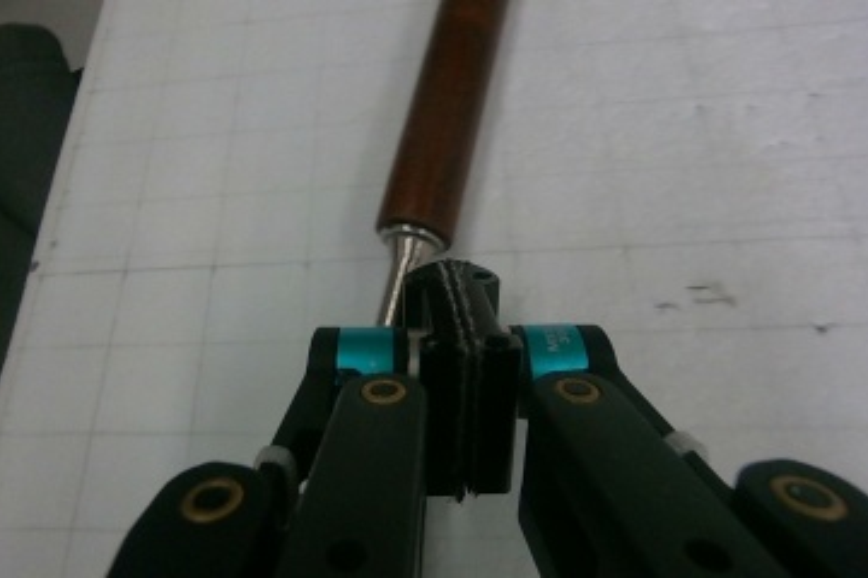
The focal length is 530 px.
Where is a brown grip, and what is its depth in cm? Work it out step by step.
Pixel: (423, 198)
Edge pixels: (414, 107), (477, 123)
Apparent size = √((477 - 414)² + (123 - 107)²) = 65 px
Physical size ≈ 1.5 cm
Distance = focal length × physical size / apparent size = 530 × 1.5 / 65 = 12.2 cm
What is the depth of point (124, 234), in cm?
13.3
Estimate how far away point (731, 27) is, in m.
0.131
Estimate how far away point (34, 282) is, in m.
0.132
